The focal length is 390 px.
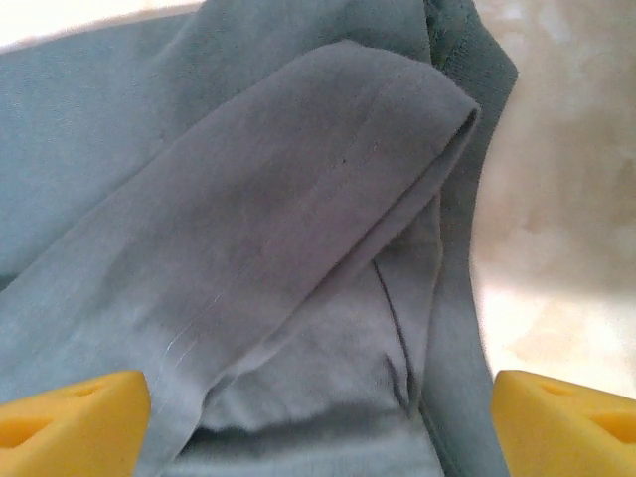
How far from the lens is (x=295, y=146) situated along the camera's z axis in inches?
5.34

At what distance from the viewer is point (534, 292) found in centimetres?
13.5

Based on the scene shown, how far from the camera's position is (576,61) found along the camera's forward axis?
13.4cm

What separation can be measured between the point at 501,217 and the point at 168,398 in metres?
0.136

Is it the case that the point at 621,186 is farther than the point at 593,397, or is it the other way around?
the point at 621,186

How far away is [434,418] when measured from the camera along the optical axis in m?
0.138

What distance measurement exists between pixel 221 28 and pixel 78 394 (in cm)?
13.2

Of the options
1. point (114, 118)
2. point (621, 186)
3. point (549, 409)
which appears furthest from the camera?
point (114, 118)

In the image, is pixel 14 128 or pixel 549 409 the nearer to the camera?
pixel 549 409

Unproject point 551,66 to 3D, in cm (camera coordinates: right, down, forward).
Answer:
(8.1, -6.2, 13.5)

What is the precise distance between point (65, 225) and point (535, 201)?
17.7 cm

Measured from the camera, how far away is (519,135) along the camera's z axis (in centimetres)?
13.6

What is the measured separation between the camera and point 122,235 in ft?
0.474

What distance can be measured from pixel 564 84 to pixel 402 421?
0.130m

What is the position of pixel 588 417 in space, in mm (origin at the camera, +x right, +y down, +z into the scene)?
(48, 31, 69)

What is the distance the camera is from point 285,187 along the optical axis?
137mm

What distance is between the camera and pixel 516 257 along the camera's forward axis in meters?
0.135

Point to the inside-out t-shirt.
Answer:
(297, 199)
